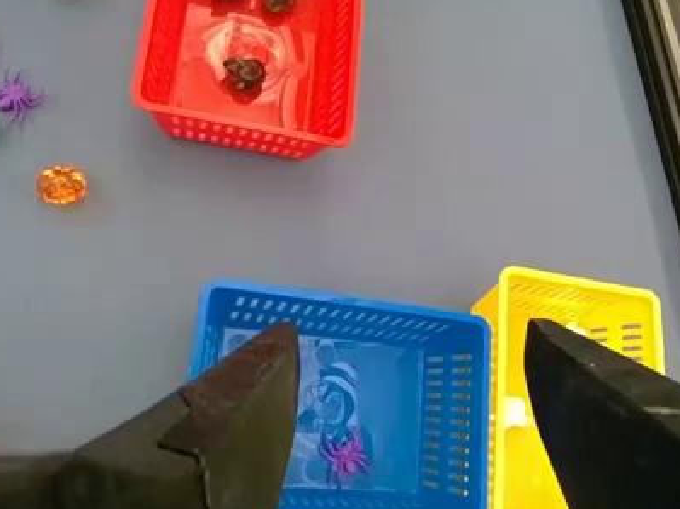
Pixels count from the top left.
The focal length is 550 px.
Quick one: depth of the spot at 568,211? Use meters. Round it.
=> Depth: 0.40 meters.
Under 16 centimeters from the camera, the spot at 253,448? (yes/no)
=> Yes.
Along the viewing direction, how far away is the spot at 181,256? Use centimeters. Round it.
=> Around 32 centimeters.
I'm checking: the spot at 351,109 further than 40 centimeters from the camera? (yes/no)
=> No.
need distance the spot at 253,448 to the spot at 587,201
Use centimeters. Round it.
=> Looks like 40 centimeters.
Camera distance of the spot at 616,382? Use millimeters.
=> 76 millimeters, roughly.
